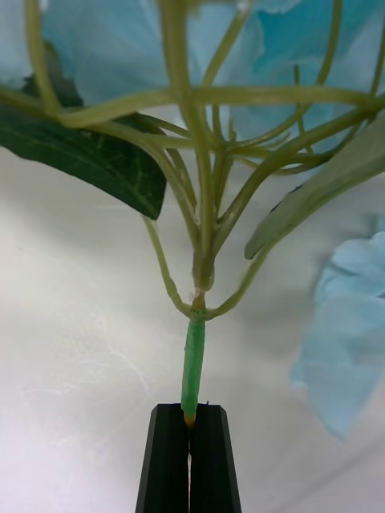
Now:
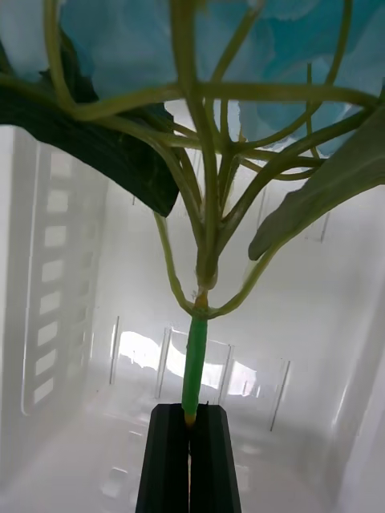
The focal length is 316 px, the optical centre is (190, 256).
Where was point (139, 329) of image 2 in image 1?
out of view
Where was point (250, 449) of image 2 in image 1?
out of view
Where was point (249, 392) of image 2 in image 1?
out of view
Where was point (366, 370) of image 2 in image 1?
out of view
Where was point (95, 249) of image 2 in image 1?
out of view
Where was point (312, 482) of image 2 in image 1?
out of view
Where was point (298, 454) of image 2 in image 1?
out of view
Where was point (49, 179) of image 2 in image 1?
out of view
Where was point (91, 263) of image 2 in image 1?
out of view
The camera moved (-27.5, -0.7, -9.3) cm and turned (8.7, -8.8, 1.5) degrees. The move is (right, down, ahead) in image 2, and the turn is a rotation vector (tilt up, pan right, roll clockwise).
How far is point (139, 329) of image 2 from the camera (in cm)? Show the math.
In image 1: out of view, so can't triangulate
Depth ≈ 29.7 cm
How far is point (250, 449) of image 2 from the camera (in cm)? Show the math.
In image 1: out of view, so can't triangulate
Depth ≈ 29.0 cm
